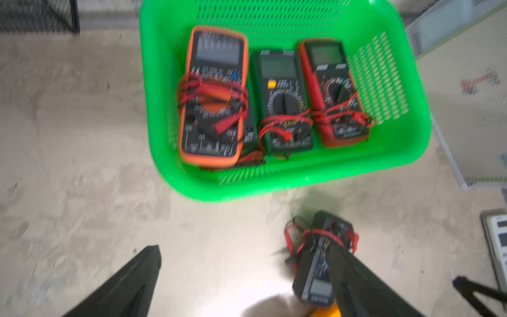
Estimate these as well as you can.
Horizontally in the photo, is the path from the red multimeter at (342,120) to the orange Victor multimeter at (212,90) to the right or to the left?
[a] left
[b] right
a
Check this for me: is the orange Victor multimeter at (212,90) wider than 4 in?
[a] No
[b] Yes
a
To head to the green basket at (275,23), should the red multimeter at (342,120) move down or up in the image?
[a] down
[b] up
b
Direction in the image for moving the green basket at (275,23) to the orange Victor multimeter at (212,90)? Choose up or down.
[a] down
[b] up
a
